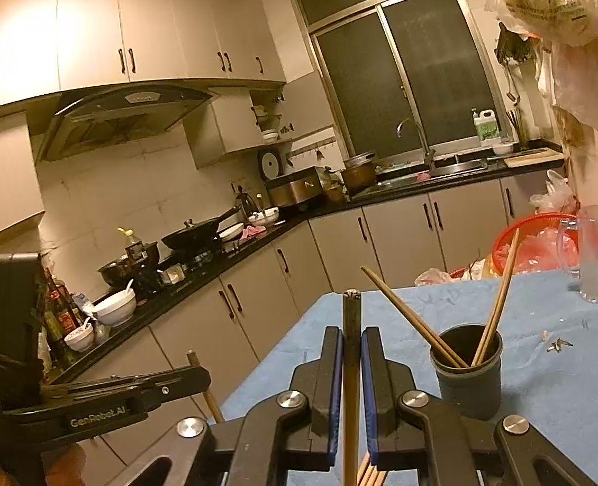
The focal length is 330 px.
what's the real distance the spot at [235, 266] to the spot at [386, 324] 0.93 metres.
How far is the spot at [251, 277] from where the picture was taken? 1.48 metres.
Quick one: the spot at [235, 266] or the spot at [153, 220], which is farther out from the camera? The spot at [153, 220].
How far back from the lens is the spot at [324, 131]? 2.22 metres.
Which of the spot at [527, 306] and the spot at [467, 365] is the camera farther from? The spot at [527, 306].
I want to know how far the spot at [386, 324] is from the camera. 0.59 metres.
